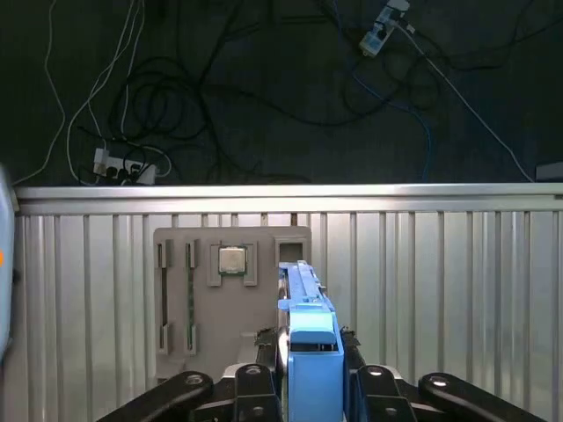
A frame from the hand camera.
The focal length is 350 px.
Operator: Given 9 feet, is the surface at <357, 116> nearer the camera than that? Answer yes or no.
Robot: Yes.
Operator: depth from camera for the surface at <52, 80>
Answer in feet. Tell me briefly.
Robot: About 4.2 feet from the camera.
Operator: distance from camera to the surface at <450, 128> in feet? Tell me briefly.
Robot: About 4.2 feet.
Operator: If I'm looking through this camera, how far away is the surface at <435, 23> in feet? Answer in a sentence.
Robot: It's about 4.2 feet away.
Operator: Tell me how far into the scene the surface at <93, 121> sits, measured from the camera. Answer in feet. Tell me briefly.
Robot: Around 4.2 feet.
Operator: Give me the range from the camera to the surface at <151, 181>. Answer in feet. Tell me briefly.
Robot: 4.1 feet or so.
